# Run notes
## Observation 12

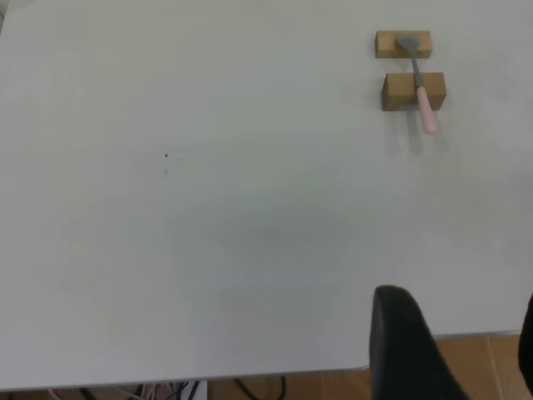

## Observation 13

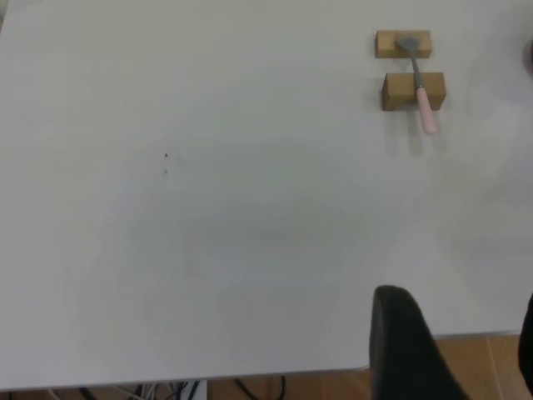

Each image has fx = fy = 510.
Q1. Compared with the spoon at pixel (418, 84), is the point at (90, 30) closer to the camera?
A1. No

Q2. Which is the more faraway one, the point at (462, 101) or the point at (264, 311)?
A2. It would be the point at (462, 101).

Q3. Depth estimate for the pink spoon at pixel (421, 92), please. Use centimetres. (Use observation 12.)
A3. The pink spoon at pixel (421, 92) sits about 53.6 cm away.

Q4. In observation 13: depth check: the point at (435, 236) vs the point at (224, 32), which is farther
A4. The point at (224, 32) is more distant.

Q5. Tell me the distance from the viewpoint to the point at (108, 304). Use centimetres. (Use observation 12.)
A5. Roughly 48.5 cm from the viewpoint.

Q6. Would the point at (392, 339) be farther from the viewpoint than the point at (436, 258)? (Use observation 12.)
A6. No

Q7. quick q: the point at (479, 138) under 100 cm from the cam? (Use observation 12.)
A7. Yes

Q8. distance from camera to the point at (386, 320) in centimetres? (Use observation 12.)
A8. It's 10.6 cm away.

